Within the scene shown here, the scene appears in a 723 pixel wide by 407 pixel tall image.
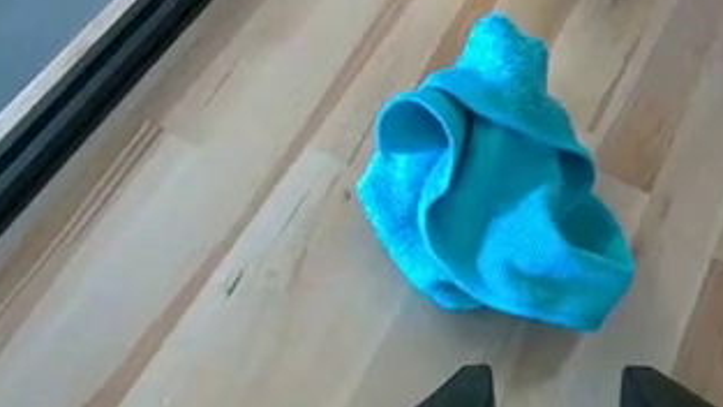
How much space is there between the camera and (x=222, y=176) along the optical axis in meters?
0.408

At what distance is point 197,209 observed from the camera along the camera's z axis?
39.8 centimetres

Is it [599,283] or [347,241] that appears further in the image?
[347,241]

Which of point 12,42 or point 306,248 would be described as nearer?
point 306,248

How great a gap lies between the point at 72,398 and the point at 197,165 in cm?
12.9

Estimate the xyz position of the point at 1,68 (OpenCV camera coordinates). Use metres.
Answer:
(-0.649, -0.242, 1.539)

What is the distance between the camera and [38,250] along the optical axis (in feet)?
1.269

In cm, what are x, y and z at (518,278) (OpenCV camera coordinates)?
(6.8, 3.2, 31.5)

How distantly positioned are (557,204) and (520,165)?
0.029 meters

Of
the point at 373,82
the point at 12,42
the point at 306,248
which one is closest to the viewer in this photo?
the point at 306,248

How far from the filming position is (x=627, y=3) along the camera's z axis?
18.72 inches

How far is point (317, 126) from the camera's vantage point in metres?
0.425

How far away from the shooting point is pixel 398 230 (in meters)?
0.356

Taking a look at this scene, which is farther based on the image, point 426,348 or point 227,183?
point 227,183

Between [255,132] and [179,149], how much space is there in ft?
0.129

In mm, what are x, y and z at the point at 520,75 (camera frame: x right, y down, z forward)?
(75, -60, 349)

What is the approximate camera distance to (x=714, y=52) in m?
0.457

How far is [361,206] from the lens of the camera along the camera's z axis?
39.9 centimetres

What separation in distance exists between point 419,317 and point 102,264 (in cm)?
15.3

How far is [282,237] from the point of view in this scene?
1.282 feet

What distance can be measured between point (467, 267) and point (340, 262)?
3.11 inches

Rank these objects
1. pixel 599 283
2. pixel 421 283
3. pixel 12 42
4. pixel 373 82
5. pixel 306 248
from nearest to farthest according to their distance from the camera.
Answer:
pixel 599 283 → pixel 421 283 → pixel 306 248 → pixel 373 82 → pixel 12 42

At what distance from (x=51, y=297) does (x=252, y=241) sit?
0.093m
